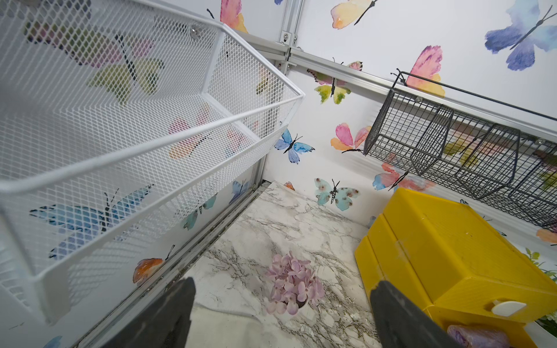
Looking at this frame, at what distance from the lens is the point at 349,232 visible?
0.61 m

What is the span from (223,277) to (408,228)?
0.38 meters

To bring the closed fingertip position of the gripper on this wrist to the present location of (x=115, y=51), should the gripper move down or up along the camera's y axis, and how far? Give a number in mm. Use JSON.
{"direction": "up", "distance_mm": 159}

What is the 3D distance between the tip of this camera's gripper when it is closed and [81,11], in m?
0.22

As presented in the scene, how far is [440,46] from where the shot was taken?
0.41 metres

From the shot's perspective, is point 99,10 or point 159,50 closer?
point 99,10

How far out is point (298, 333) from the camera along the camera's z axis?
35.8cm

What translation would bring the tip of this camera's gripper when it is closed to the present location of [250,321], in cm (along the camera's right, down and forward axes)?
(-5.6, 19.2, 25.5)

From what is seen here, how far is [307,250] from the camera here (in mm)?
509

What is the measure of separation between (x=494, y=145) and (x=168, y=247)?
751mm

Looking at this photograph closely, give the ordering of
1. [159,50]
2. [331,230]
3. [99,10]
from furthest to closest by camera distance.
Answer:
[331,230], [159,50], [99,10]

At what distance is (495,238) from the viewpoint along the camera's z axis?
1.164ft

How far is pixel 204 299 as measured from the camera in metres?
0.36

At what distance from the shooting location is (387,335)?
8.2cm

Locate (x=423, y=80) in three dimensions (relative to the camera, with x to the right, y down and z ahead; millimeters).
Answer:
(316, -202, 434)

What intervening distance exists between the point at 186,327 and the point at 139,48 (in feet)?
0.76

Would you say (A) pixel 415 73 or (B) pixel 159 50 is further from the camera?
(A) pixel 415 73

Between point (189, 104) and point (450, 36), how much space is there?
517mm

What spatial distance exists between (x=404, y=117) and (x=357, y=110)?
0.11 metres

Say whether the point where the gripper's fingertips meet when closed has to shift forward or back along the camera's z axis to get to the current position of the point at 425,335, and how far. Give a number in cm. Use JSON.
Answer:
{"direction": "back", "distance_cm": 3.3}

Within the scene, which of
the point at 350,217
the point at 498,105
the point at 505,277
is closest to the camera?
the point at 505,277

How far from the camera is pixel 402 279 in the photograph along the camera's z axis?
1.184 feet

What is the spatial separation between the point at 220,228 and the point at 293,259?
23.7cm

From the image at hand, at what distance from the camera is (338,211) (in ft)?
2.21

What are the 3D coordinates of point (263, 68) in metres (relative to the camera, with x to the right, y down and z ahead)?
(-0.022, -0.126, 0.242)

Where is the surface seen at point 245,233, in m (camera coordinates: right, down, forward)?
(-0.090, 0.136, 0.499)

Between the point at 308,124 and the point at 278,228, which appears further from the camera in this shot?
the point at 308,124
